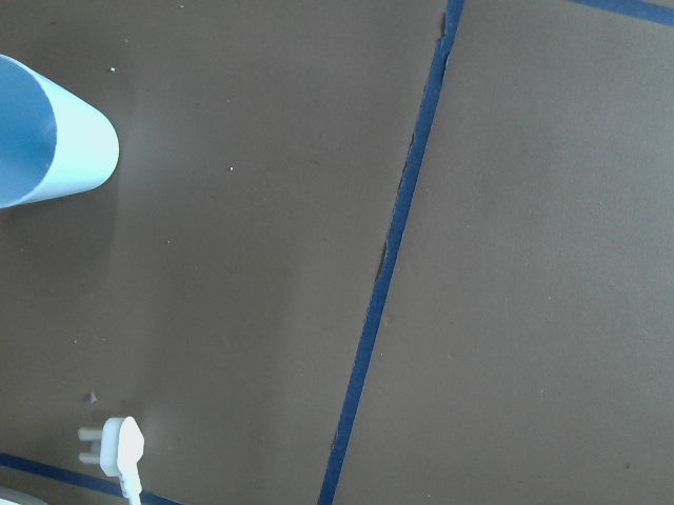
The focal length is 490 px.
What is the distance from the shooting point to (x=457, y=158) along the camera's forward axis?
313mm

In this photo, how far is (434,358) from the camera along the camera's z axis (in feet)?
1.077

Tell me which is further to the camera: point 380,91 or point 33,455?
point 33,455

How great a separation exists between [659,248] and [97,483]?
1.371 feet

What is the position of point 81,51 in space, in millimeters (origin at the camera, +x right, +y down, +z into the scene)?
(-167, -131, 317)

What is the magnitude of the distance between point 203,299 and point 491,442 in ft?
0.719

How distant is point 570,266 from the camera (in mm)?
318

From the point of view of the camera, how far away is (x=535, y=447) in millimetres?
332

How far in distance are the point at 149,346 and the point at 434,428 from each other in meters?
0.204

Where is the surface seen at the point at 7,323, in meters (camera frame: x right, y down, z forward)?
(-0.231, 0.051, 0.339)

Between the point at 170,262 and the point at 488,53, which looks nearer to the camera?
the point at 488,53

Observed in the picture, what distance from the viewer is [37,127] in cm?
31.3

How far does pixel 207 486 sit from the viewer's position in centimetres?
34.6

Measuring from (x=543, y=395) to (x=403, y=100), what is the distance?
217 millimetres

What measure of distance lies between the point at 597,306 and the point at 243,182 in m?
0.247

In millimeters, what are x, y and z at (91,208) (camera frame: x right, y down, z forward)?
(-166, -28, 328)

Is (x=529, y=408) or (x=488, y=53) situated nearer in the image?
(x=488, y=53)

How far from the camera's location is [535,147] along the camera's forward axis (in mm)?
310

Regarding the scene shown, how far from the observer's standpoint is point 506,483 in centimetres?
33.6

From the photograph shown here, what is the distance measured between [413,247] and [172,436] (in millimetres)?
214

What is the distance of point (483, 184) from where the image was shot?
0.314m
